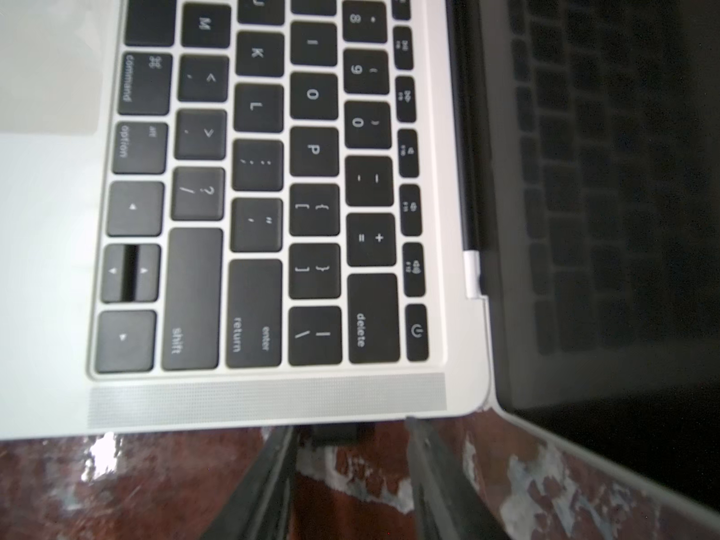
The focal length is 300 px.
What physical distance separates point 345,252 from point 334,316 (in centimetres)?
1.9

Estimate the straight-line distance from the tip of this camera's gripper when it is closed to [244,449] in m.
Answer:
0.036

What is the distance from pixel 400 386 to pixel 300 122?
0.087 meters

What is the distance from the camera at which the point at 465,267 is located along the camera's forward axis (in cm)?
10.2

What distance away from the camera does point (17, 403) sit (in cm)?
8.3

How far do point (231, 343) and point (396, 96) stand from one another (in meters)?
0.094

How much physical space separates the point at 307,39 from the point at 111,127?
2.72 inches

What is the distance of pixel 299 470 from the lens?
0.099 metres

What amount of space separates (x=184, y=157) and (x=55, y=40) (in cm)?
5.5

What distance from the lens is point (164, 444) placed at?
3.73 inches

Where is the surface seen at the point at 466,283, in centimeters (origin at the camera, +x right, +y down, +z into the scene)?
(3.5, 0.4, 10.1)

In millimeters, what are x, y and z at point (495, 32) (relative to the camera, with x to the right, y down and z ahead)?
(50, -82, 112)

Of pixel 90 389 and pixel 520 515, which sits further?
pixel 520 515

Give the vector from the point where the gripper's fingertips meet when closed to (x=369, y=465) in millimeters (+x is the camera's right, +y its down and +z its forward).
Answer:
(5, 11, 6)

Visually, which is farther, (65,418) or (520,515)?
(520,515)

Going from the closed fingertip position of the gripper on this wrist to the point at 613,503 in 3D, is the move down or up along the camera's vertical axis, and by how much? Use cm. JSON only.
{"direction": "down", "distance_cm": 2.7}

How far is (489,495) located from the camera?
0.105 meters

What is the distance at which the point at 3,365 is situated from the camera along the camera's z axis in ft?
0.272

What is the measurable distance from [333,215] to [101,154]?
7.4cm

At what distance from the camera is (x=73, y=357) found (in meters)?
0.085

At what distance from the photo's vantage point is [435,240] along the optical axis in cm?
10.2

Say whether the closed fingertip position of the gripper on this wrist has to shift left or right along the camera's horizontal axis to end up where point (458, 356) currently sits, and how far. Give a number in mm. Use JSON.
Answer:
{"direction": "right", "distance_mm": 34}

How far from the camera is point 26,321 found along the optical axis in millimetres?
84

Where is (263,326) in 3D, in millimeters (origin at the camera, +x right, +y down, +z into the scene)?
(-30, 16, 93)
